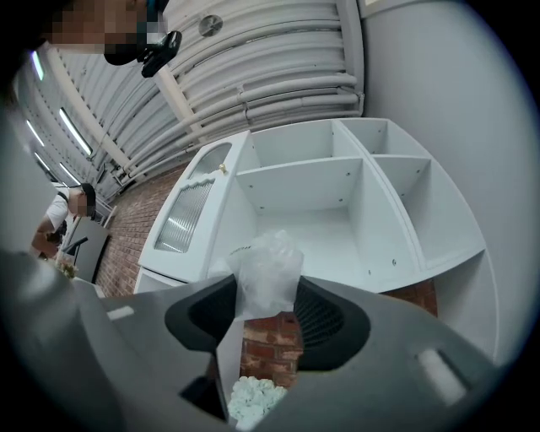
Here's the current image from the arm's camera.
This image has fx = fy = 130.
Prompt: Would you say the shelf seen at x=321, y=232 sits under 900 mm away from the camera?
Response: yes

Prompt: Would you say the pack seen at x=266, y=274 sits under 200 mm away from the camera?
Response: yes

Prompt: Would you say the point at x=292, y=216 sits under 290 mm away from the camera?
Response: no

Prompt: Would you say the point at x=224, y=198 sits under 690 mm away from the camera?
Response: yes

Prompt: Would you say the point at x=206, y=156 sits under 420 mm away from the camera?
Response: no

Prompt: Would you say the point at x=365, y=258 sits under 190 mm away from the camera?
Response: no

